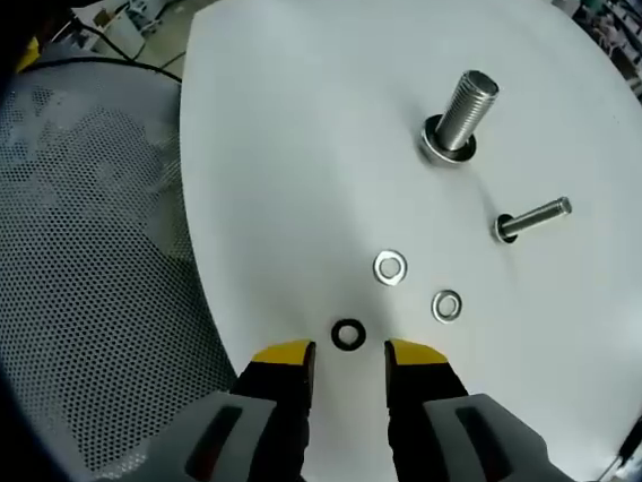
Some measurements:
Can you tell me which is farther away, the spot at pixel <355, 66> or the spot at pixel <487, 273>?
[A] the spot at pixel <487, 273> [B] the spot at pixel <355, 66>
B
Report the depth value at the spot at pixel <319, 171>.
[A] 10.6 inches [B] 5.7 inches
B
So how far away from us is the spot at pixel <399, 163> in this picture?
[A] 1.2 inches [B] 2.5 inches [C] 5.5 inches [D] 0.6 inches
C
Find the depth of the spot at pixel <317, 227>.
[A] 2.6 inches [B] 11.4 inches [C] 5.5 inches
C
